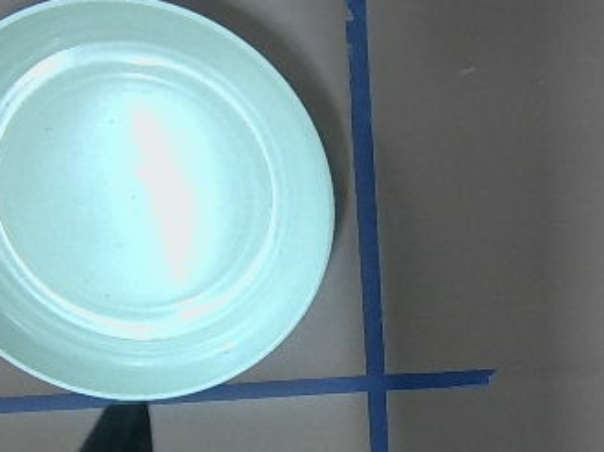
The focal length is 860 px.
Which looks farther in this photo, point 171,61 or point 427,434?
point 427,434

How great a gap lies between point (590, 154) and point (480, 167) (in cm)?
5.3

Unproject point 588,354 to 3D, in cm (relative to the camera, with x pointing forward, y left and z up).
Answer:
(44.3, -15.0, -6.7)

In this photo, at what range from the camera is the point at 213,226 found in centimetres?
42.1

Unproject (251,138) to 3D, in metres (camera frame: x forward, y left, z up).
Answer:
(0.404, 0.024, 0.041)

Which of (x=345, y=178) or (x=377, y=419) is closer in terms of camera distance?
(x=345, y=178)

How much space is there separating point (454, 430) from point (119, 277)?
0.196 metres

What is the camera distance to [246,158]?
1.341 feet

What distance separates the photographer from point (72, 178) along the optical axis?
0.417 m

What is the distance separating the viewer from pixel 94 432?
13.3 cm

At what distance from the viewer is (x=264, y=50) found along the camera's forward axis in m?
0.398

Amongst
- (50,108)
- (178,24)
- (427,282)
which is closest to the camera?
(178,24)

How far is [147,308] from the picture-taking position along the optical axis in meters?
0.437

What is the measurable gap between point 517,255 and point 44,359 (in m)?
0.242

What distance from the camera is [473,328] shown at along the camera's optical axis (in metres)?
0.441

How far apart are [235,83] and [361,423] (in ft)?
0.644

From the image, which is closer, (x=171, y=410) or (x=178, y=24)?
(x=178, y=24)

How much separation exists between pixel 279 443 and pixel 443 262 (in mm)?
137

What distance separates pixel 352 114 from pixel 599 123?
118 millimetres

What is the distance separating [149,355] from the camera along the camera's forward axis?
0.439m

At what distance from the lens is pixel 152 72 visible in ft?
1.299

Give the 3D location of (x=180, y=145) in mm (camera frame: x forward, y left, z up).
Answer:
(409, 58, 38)

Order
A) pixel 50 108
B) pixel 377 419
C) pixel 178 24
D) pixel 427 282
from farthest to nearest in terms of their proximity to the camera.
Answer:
pixel 377 419 > pixel 427 282 > pixel 50 108 > pixel 178 24
